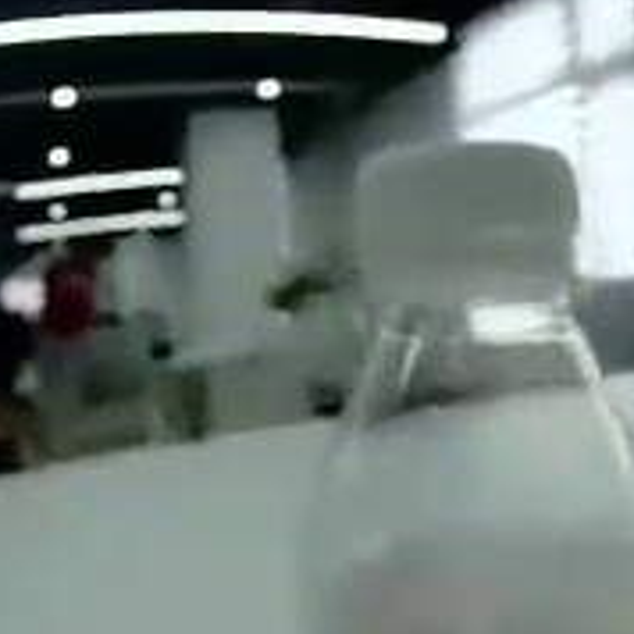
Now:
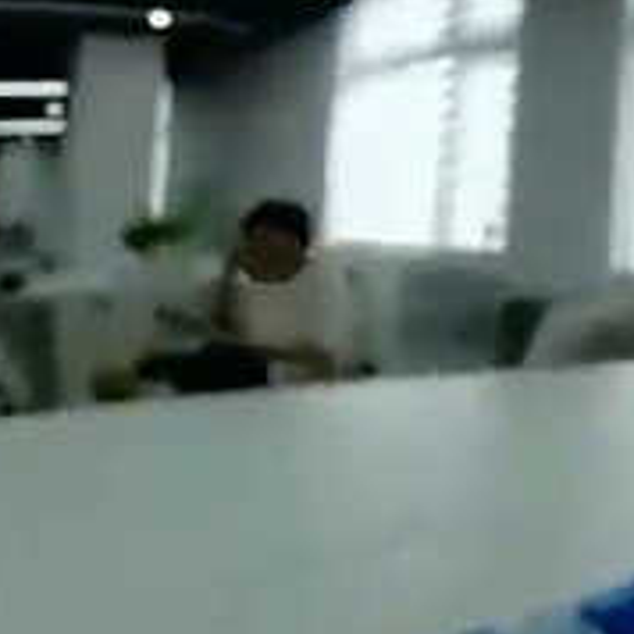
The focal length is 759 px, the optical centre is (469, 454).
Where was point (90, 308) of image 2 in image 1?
[243, 368]
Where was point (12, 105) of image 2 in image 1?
[125, 198]
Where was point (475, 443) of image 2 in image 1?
out of view
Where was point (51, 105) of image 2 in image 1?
[165, 194]
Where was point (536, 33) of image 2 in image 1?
out of view
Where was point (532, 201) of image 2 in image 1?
out of view
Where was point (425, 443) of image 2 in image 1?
out of view
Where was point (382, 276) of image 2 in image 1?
hidden
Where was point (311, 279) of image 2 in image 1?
hidden
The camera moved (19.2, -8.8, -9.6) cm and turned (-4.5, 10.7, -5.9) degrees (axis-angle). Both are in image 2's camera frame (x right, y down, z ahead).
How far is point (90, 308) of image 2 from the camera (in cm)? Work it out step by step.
Same point in image 1: (243, 368)
Lens distortion: too large to triangulate
Estimated depth ≈ 285.6 cm
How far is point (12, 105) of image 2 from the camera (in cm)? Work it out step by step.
Same point in image 1: (125, 198)
Lens distortion: too large to triangulate
Estimated depth ≈ 465.8 cm
